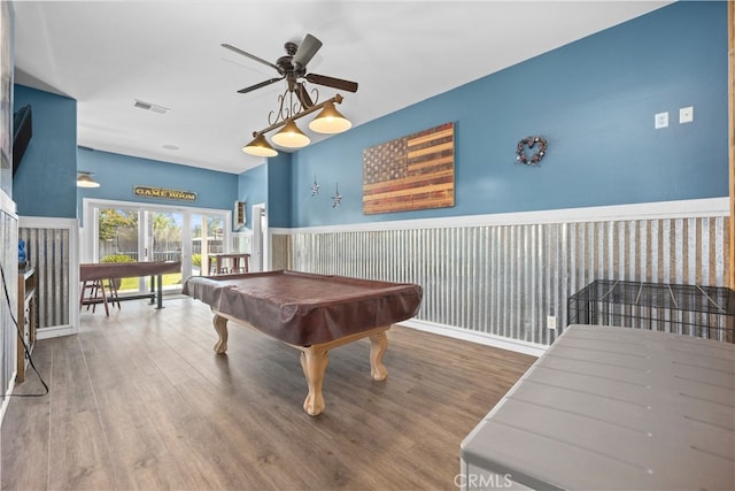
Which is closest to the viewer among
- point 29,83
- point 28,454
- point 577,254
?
point 28,454

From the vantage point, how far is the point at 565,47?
9.50ft

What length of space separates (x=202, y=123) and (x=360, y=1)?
133 inches

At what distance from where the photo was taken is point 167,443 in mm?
1674

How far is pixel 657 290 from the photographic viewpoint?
7.57 ft

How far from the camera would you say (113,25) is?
263 centimetres

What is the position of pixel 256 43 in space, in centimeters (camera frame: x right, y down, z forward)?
(-99, -181, 282)

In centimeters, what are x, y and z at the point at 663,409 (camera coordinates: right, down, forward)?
(80, 44, 85)

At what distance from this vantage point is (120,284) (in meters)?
5.94

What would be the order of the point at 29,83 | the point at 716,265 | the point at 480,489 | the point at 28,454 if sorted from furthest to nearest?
the point at 29,83 > the point at 716,265 > the point at 28,454 > the point at 480,489

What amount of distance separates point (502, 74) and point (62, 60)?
442 centimetres

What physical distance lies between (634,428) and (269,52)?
3526 millimetres

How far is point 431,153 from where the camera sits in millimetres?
3891

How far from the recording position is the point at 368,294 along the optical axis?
81.0 inches

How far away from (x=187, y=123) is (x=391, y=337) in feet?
14.1

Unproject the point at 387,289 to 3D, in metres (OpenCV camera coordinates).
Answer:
(0.15, 0.32, 2.33)

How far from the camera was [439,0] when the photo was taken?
93.0 inches

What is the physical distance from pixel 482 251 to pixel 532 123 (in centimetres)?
135

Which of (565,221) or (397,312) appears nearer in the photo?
(397,312)

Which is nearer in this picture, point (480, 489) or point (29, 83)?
point (480, 489)

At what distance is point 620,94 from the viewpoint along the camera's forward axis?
2.61 meters

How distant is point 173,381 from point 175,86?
3.20 m

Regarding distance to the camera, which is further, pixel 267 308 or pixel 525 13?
pixel 525 13
